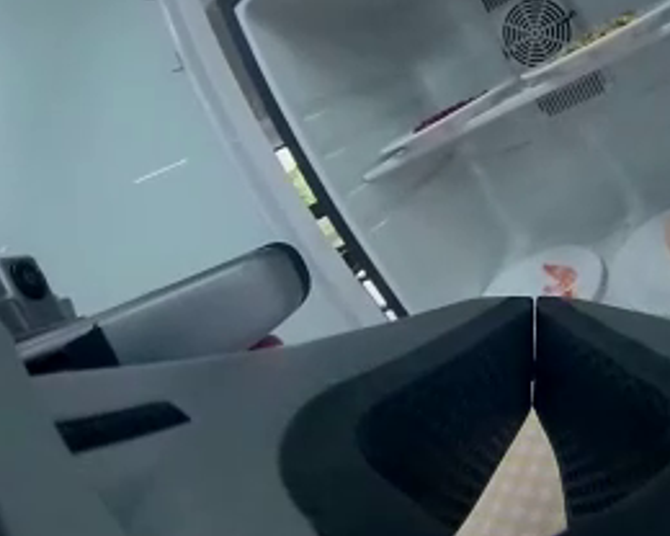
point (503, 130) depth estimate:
434 millimeters
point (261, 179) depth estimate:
1655 millimeters
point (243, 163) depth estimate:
1647 millimeters
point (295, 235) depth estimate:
1710 millimeters
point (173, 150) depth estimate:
1540 millimeters
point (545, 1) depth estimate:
302 millimeters
